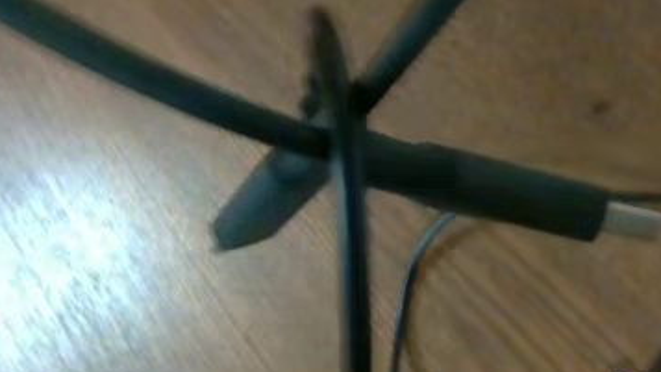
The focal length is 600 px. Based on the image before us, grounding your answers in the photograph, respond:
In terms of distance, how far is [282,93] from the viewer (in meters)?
0.258

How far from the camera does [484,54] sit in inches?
8.90

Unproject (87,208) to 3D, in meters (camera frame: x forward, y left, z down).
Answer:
(0.285, 0.115, 0.011)

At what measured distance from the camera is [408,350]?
20.9cm

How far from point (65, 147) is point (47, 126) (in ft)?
0.063

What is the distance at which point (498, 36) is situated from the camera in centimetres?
22.6

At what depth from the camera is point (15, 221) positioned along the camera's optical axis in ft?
0.992

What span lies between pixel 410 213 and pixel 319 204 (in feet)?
0.123

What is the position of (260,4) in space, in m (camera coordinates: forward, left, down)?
(0.274, 0.031, -0.081)

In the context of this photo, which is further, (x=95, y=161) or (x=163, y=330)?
(x=95, y=161)

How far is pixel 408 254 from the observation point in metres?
0.218

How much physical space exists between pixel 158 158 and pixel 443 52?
0.441ft

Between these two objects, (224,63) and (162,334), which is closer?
(162,334)

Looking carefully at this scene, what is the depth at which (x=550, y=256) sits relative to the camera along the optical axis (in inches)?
7.81

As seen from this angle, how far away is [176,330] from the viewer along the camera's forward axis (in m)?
0.249

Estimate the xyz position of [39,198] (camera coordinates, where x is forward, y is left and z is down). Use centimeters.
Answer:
(29.9, 14.5, 0.7)

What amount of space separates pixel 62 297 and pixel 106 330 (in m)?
0.032

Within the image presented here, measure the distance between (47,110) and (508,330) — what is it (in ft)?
0.825

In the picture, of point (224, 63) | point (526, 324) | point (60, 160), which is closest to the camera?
point (526, 324)

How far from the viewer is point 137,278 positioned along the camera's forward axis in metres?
0.263

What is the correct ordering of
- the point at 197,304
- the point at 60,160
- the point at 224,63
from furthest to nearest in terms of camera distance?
the point at 60,160 > the point at 224,63 > the point at 197,304
